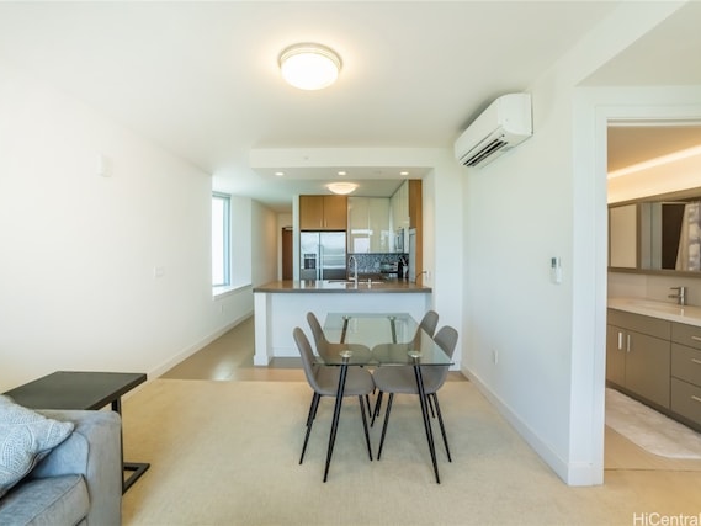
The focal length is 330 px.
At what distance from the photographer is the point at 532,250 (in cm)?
224

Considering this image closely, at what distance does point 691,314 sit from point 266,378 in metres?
3.63

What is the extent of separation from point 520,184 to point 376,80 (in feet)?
4.01

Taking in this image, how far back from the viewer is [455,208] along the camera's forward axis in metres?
3.63

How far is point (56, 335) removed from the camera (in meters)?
2.23

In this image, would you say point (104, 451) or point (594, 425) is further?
point (594, 425)

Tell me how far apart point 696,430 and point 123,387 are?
376 centimetres

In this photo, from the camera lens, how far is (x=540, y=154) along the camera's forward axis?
2.15m

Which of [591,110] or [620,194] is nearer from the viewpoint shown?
[591,110]

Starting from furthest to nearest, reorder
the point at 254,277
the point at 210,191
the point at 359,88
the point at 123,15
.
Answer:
the point at 254,277 > the point at 210,191 > the point at 359,88 > the point at 123,15

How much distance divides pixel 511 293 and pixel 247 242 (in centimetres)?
533

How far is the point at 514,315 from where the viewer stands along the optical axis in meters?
2.51

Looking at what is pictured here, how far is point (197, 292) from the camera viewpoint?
445cm

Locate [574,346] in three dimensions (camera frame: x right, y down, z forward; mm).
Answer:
(1227, 459, 1873)

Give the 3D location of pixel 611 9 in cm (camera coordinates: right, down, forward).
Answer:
(119, -116, 157)

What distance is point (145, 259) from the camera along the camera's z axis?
129 inches

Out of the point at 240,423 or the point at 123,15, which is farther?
the point at 240,423

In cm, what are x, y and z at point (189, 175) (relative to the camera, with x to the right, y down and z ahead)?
(-204, -110, 412)

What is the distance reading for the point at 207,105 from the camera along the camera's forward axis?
2.50 m

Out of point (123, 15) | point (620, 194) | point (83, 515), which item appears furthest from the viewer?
point (620, 194)

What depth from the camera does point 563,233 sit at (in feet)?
6.31

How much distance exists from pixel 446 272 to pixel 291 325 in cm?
204

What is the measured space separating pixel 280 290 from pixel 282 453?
6.63ft
